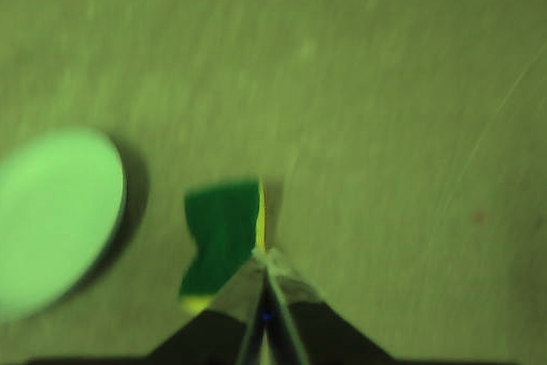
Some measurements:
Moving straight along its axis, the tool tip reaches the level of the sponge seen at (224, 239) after 20.9cm.
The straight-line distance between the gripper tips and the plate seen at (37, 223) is 42.2cm.
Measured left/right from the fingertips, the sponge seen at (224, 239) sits 3.2cm to the left.
